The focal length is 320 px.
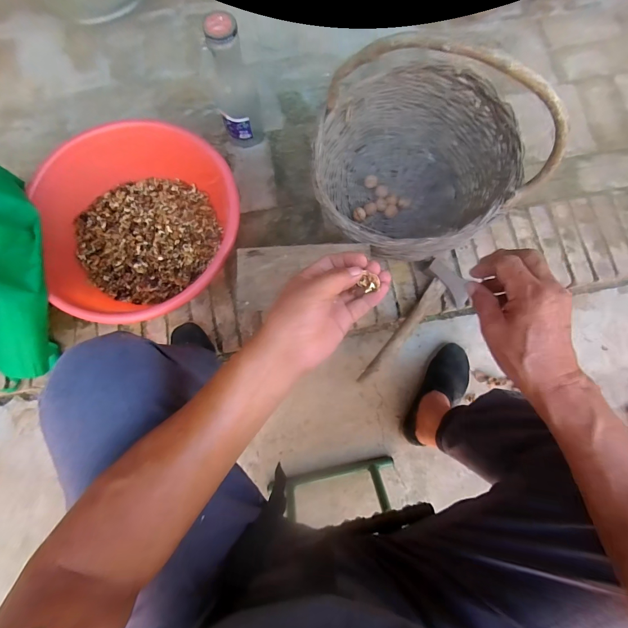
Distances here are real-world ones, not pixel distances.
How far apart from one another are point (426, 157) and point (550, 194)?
1.150ft

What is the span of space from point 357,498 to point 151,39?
1.433 meters

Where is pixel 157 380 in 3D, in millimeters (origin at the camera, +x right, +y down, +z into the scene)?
(-162, 69, 331)

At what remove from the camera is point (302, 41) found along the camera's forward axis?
950 millimetres

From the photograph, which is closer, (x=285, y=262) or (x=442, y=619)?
(x=442, y=619)

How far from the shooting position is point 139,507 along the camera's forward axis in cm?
24.8

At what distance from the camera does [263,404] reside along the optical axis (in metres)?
0.303

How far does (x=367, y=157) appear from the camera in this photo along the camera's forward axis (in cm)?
83.6

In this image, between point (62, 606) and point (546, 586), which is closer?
point (62, 606)

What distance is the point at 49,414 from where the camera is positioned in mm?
287

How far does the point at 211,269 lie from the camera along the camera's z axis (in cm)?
65.7

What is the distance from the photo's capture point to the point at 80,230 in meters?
0.773

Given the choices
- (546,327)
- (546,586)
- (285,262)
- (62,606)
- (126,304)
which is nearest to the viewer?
(62,606)

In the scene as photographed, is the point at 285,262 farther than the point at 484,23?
No

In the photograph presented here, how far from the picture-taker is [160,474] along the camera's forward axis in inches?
10.18

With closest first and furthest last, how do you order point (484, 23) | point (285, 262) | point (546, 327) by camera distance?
point (546, 327) < point (285, 262) < point (484, 23)

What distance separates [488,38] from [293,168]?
0.747m

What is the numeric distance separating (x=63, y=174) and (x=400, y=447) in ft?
3.339

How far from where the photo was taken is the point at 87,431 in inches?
11.32

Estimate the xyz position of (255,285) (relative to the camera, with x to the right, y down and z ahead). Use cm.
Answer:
(-11.0, -5.4, 60.1)

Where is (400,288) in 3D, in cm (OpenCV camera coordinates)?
(22.0, -6.3, 80.5)

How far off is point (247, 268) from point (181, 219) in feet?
1.062

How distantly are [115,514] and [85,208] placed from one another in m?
0.797
